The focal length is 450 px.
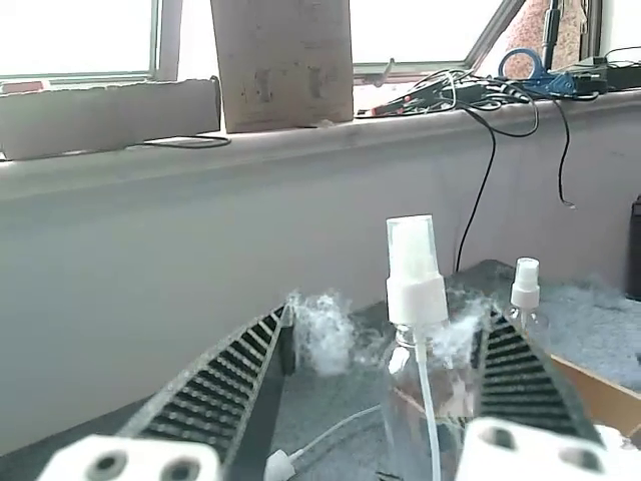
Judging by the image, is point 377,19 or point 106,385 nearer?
point 106,385

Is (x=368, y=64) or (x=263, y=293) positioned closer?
(x=263, y=293)

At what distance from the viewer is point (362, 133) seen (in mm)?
570

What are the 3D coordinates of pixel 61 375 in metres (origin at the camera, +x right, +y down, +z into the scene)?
(-0.260, 0.135, 0.456)

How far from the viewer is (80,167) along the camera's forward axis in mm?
405

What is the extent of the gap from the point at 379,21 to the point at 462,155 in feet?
1.887

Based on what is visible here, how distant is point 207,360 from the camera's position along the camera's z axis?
0.102 m

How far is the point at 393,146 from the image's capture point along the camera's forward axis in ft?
2.061

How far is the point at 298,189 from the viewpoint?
560mm

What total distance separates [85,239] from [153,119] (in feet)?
0.442

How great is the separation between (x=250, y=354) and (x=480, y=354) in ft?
0.178

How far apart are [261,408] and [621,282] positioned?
126.4cm

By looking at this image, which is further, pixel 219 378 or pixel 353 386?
pixel 353 386

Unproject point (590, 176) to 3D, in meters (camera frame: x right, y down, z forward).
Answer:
(0.551, -0.131, 0.930)

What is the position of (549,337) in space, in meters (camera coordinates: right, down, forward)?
(0.275, 0.116, 0.547)

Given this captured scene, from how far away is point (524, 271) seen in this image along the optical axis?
15.60 inches

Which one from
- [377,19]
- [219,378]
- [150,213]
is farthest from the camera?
[377,19]

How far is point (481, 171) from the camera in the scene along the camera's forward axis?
74.2cm

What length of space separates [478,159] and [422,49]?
612 millimetres

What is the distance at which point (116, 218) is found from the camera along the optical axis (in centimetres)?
45.2

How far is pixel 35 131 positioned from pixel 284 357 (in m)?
0.367

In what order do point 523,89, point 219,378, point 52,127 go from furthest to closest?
point 523,89 → point 52,127 → point 219,378

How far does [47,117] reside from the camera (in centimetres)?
38.2
